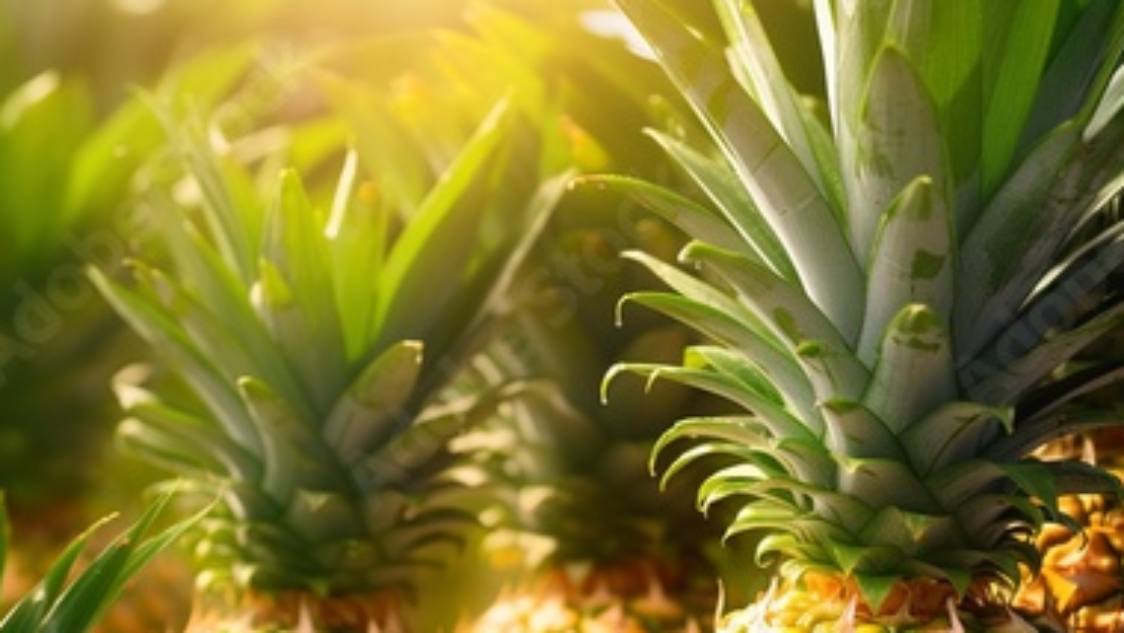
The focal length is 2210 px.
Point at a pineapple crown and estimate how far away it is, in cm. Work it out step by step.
Pixel: (338, 309)
Edge pixels: (255, 587), (415, 42)
Span in pixels = √((415 − 255)² + (587 − 42)²) = 568 px
Real span ≈ 17.1 cm
Distance = focal length × real span / span in pixels = 2210 × 17.1 / 568 = 66.5 cm
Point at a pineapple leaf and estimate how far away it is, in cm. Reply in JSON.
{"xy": [755, 164], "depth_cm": 55.2}
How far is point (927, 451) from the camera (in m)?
0.557
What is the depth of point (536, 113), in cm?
72.0
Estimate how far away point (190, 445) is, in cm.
67.6
